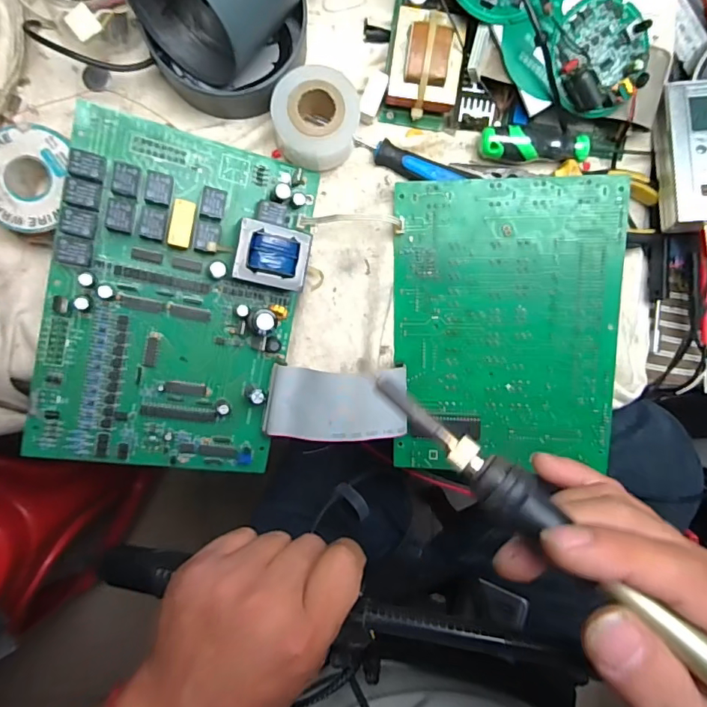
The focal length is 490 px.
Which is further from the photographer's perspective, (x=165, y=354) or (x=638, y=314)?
(x=638, y=314)

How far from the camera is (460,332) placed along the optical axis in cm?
36.5

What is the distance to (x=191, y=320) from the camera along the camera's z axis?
0.340 metres

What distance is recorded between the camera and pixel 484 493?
0.607 ft

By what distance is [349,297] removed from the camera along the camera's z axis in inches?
14.46

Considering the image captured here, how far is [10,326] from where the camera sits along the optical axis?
1.101ft

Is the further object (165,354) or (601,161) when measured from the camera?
(601,161)

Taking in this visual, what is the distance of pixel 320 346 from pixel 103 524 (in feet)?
2.125

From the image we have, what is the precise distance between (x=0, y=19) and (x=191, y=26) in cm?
13.1

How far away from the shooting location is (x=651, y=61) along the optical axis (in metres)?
0.340

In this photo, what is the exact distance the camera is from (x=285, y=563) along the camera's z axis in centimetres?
25.6

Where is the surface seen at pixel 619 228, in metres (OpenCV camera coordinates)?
(0.184, -0.086, 0.335)

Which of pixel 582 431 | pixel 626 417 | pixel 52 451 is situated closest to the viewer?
pixel 52 451

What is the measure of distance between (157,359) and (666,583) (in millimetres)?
303

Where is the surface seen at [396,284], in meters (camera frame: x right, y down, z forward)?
(0.032, -0.052, 0.367)

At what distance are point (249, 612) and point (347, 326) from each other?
203 mm

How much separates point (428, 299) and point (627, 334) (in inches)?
6.43

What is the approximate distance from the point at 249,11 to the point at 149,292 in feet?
0.596

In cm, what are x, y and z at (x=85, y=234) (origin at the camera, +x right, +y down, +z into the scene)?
(-16.4, -7.3, 29.9)

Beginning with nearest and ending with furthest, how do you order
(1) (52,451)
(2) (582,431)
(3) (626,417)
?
(1) (52,451), (2) (582,431), (3) (626,417)

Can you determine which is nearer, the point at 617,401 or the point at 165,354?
the point at 165,354

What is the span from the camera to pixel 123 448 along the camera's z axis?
33.4 cm

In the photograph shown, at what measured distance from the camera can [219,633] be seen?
0.236m
